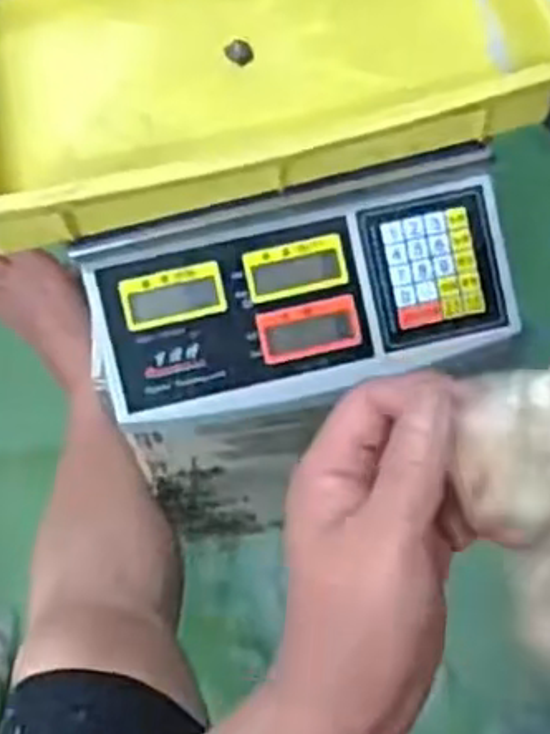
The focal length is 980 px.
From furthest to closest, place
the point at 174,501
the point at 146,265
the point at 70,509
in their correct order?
1. the point at 174,501
2. the point at 70,509
3. the point at 146,265

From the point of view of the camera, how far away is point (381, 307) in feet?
2.002

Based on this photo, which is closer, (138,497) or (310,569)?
(310,569)

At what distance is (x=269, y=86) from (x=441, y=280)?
0.164 metres

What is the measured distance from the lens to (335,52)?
61.4cm

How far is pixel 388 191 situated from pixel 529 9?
135 mm

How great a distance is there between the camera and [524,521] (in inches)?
14.59

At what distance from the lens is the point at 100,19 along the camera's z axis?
651mm

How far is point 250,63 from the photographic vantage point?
615 mm

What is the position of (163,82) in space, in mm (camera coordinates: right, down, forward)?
(-72, -184, 624)

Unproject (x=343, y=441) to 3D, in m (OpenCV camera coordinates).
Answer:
(0.027, 0.028, 0.377)

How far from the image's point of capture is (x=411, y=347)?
0.615m

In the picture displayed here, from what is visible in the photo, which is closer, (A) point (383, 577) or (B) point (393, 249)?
(A) point (383, 577)

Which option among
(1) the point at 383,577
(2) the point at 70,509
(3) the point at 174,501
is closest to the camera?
(1) the point at 383,577

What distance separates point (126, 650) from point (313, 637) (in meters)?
0.312

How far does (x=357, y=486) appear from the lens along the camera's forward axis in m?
0.372

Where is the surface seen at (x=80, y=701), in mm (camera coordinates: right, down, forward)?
(-114, 196, 599)

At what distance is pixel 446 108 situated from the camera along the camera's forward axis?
0.552 metres

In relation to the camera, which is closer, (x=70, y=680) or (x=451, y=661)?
(x=70, y=680)

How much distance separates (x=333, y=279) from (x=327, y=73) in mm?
132

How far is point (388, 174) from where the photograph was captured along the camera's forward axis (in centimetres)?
58.4
